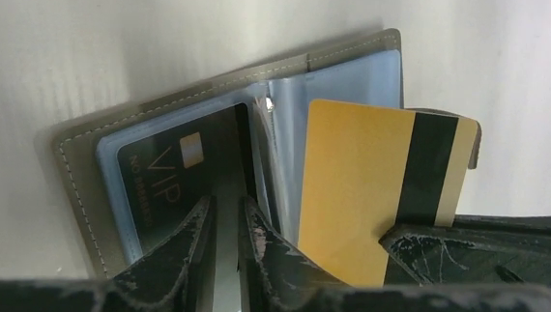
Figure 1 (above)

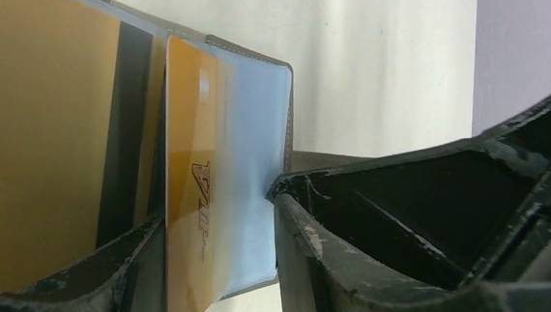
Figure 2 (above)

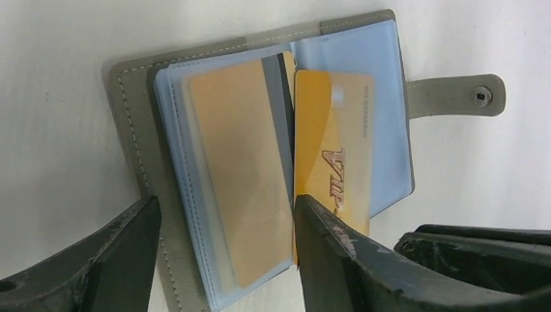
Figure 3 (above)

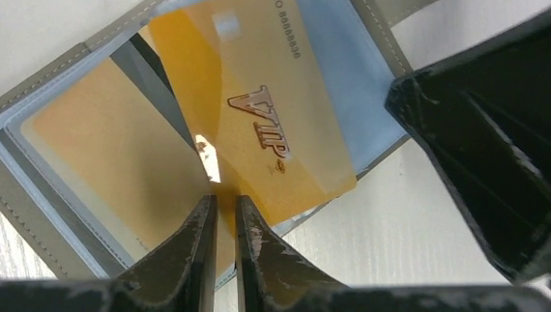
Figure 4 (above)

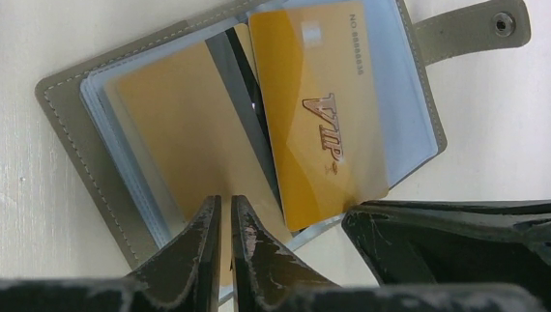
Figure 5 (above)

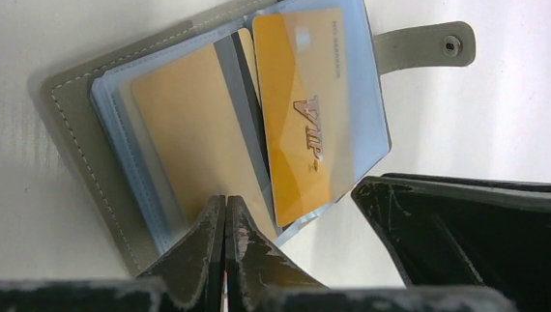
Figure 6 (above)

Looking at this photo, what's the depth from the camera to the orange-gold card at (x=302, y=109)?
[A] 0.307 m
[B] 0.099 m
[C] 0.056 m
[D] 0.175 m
D
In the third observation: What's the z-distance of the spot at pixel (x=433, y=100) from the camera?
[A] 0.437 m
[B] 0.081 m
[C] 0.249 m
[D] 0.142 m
C
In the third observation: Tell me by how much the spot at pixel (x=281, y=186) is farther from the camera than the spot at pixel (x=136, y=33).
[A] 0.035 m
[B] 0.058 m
A
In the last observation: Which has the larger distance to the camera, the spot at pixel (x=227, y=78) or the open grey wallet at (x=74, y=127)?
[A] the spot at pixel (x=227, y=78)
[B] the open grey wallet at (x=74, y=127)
A
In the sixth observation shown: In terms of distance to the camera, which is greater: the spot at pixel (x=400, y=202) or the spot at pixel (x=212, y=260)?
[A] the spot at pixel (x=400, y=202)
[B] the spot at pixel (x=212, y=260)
A
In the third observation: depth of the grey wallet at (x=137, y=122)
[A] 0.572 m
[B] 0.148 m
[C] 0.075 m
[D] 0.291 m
B
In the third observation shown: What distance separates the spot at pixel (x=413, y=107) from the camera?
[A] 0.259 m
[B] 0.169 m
A
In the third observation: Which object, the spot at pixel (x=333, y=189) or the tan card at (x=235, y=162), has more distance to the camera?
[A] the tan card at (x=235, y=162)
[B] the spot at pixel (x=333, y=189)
B
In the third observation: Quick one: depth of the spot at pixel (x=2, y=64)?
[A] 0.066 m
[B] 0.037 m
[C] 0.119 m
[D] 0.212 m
C
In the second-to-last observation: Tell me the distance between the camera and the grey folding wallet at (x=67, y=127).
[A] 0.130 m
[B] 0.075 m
A
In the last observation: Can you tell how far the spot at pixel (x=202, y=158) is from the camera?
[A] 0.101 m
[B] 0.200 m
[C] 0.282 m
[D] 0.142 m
D
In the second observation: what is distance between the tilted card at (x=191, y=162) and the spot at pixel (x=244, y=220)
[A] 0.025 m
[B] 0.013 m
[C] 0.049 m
C
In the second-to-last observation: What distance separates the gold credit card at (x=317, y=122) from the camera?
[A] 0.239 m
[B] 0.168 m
B
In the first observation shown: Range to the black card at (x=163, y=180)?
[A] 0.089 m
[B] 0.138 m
B
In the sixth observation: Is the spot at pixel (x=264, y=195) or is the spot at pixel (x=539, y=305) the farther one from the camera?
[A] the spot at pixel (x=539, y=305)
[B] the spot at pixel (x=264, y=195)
B
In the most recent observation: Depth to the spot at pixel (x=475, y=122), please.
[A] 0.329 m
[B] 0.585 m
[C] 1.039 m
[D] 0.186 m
A
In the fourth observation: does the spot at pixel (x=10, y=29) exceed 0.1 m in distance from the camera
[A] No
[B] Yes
B
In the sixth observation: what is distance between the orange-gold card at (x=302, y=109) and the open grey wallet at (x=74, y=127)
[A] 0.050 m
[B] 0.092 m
B
